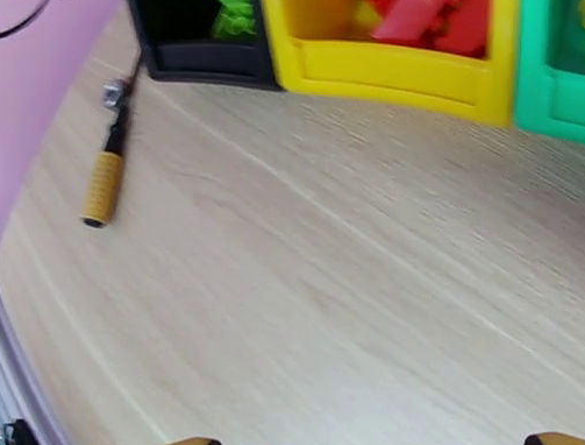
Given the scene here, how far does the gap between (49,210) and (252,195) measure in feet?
0.79

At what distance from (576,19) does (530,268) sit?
0.423 feet

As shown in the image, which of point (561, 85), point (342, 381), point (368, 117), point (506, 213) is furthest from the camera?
point (368, 117)

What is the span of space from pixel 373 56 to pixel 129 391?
26.2 centimetres

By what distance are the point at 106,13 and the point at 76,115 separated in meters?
0.14

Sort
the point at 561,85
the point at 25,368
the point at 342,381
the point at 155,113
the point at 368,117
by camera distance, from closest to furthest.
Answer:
the point at 561,85
the point at 342,381
the point at 368,117
the point at 155,113
the point at 25,368

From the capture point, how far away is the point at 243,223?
0.931 ft

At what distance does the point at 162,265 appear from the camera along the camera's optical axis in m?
0.31

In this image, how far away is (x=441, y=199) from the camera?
0.23 metres

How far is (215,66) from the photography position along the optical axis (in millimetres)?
276

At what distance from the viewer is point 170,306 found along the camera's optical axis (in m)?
0.30

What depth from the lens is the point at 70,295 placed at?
1.200ft

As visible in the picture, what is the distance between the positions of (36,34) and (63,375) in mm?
335

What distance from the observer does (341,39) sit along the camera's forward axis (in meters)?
0.26

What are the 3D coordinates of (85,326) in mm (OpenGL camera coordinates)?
(-164, -79, -348)

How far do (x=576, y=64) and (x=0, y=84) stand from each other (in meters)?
0.51

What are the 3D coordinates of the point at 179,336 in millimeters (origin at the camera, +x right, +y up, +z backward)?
(-72, -70, -294)

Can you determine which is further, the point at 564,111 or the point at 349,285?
the point at 349,285

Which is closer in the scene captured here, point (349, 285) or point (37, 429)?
point (349, 285)

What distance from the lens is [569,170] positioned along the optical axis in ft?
0.64

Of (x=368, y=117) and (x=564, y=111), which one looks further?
(x=368, y=117)

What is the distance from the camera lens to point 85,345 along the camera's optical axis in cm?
34.5

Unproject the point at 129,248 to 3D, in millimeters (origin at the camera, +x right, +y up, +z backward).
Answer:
(-117, -18, -334)
